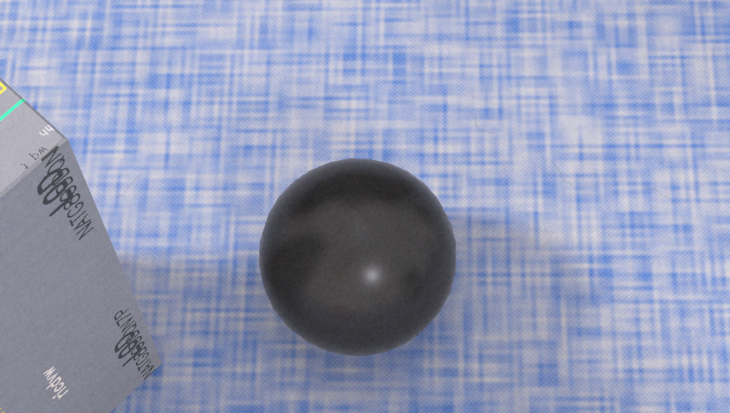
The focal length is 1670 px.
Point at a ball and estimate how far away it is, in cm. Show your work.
Position in the image: (357, 256)
Opposite edges: (259, 256), (455, 256)
Size in pixels = 455 - 259 = 196 px
Actual size ≈ 6.5 cm
Distance from the camera = focal length * actual size / size in pixels = 1670 * 6.5 / 196 = 55.4 cm
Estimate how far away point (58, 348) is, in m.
0.514
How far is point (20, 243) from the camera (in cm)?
45.3
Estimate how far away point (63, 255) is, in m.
0.477
